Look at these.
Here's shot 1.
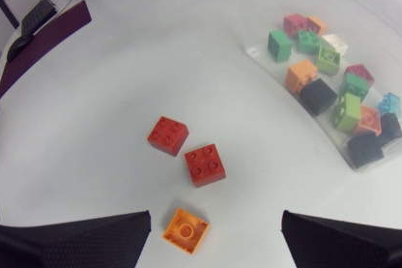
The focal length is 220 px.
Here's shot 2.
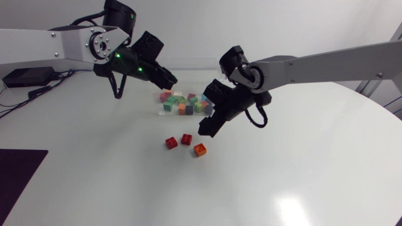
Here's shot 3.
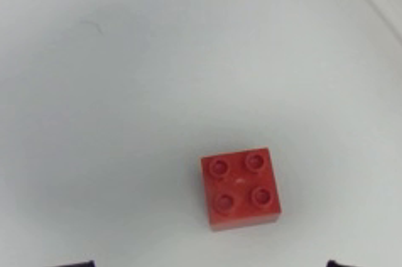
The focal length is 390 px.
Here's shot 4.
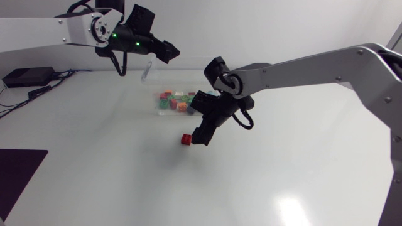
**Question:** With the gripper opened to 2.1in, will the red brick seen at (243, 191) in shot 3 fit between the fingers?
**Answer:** yes

